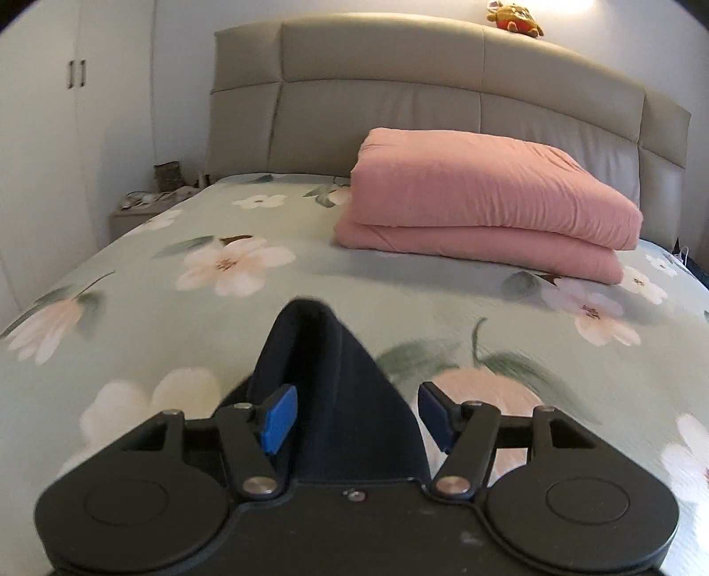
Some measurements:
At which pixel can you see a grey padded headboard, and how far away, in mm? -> [399, 89], 918 millimeters
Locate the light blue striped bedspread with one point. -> light blue striped bedspread not visible
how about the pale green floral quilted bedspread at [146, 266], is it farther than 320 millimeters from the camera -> yep
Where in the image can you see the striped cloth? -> not visible
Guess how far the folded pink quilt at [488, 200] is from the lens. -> about 533 millimeters
